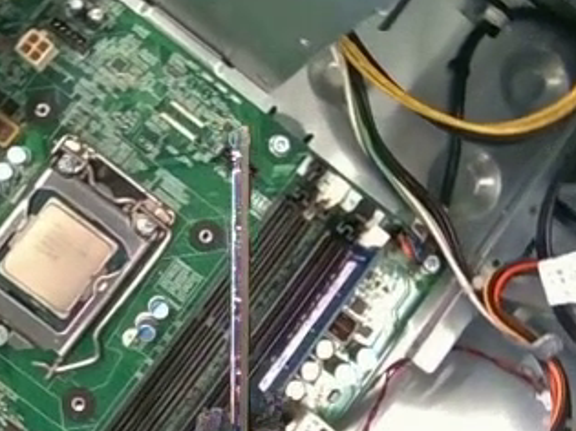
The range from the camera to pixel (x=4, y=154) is 9.8 inches.
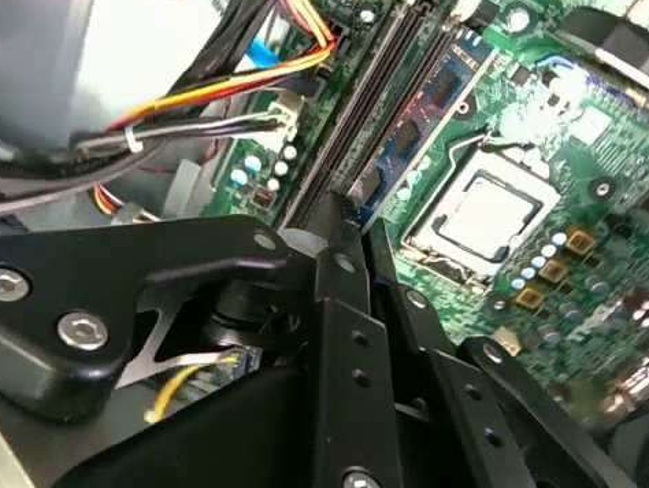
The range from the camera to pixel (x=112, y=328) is 2.9 inches.
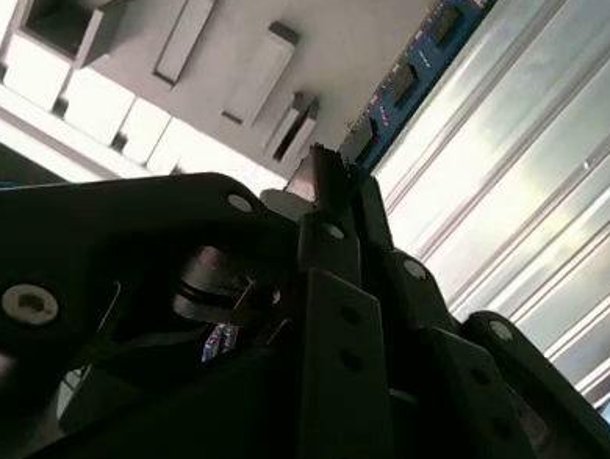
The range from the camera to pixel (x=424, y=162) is 14.4 inches.
